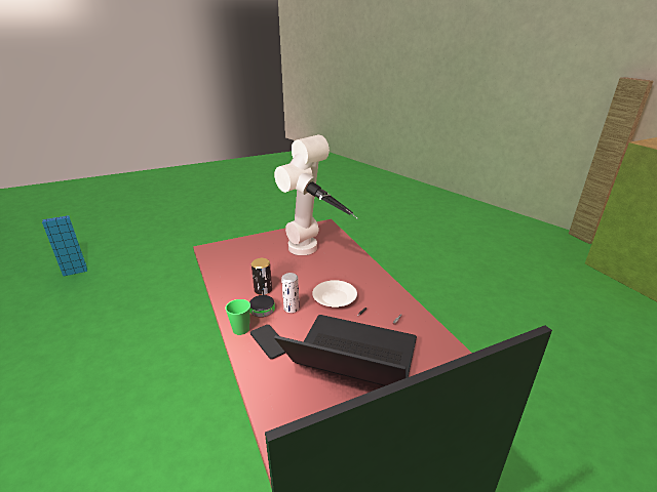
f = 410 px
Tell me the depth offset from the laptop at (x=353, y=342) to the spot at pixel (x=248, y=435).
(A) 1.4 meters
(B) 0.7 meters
B
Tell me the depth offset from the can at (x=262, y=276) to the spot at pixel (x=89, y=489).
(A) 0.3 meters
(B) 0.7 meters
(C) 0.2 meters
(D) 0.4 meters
A
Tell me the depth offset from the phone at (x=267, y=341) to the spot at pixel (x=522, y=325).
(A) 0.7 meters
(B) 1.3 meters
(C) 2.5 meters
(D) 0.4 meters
B
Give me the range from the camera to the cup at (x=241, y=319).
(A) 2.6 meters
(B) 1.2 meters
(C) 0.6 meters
B
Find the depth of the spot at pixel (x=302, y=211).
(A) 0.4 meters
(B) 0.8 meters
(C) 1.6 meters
C
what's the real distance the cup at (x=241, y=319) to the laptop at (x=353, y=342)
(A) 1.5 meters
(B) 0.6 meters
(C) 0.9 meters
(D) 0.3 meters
D
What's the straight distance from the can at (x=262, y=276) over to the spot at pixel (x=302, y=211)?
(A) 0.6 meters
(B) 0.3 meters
B
